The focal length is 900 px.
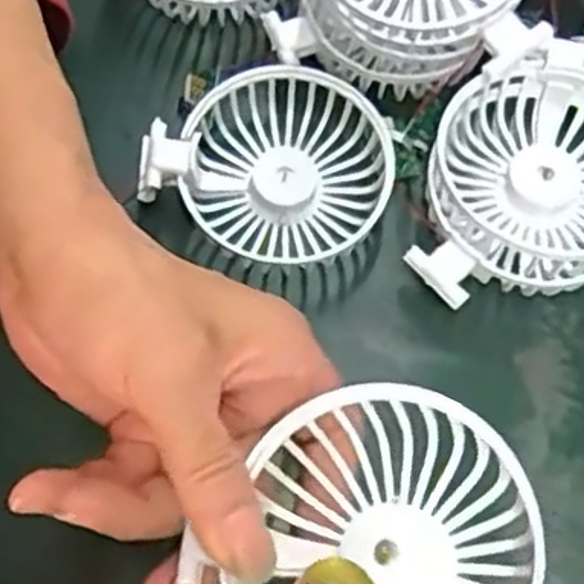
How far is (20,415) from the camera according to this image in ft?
1.24

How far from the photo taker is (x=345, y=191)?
0.40 m

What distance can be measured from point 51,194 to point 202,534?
109mm

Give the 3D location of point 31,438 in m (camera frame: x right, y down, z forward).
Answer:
(-0.108, 0.061, 0.378)

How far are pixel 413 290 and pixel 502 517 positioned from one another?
134 mm

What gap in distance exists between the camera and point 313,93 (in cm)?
39.3

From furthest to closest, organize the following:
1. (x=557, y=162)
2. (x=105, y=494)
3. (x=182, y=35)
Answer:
(x=182, y=35) > (x=557, y=162) > (x=105, y=494)

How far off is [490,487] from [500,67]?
16.9 cm

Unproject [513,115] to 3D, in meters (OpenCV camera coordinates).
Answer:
(0.096, -0.077, 0.393)

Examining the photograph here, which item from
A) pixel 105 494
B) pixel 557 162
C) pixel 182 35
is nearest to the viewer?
pixel 105 494

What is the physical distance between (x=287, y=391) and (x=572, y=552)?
15.5cm

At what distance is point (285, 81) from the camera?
0.39 meters

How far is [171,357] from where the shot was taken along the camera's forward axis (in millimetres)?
252

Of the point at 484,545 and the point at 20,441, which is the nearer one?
the point at 484,545

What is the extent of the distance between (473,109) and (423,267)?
0.07 metres

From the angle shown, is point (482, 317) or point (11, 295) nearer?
point (11, 295)

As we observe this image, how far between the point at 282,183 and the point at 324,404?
13.1 centimetres

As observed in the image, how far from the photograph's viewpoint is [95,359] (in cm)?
25.6

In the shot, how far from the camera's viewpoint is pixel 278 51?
15.56 inches

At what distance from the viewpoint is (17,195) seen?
0.28 m

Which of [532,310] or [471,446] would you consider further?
[532,310]

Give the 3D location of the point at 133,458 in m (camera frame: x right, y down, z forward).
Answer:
(-0.051, 0.053, 0.296)

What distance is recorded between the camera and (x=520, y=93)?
15.20 inches
